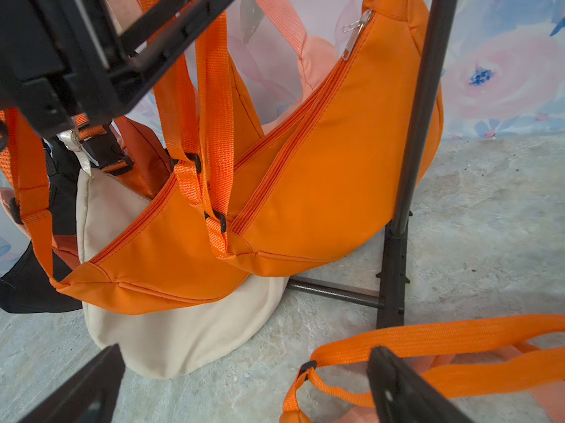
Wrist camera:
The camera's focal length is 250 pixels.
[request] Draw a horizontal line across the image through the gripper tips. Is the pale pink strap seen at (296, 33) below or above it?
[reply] The pale pink strap seen at (296, 33) appears above the gripper tips in the image.
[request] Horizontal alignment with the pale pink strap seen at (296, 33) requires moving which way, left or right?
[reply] For the pale pink strap seen at (296, 33), it's right.
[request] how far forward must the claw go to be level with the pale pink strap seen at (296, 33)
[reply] I'd say 23.5 cm.
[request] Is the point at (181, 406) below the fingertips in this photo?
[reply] Yes.
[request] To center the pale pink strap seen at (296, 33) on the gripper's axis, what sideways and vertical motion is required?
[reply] The in-plane displacement from the gripper axis to the pale pink strap seen at (296, 33) amounts to 4.4 cm right and 13.0 cm up.
